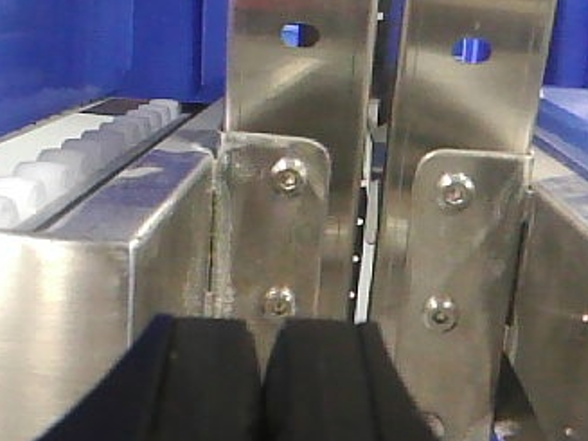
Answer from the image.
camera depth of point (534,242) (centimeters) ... 30.3
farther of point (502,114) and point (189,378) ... point (502,114)
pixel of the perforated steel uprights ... (311,13)
